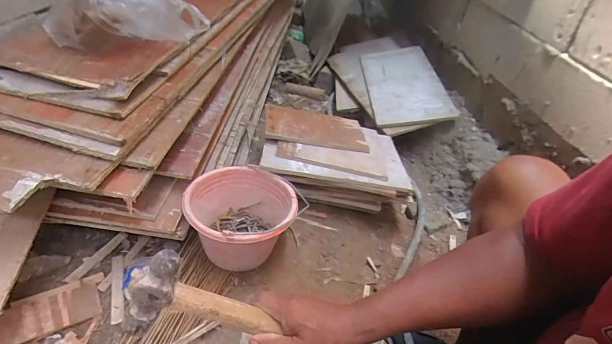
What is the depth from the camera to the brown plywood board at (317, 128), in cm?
104.6
